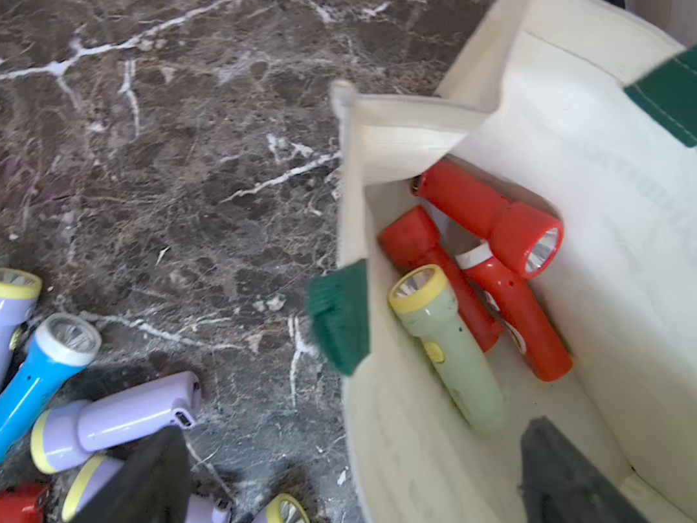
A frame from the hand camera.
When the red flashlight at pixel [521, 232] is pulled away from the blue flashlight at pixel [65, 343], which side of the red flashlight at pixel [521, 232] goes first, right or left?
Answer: right
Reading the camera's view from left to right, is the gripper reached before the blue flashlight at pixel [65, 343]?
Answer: no
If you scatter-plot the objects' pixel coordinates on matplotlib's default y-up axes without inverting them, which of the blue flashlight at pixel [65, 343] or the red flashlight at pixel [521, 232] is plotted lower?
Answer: the red flashlight
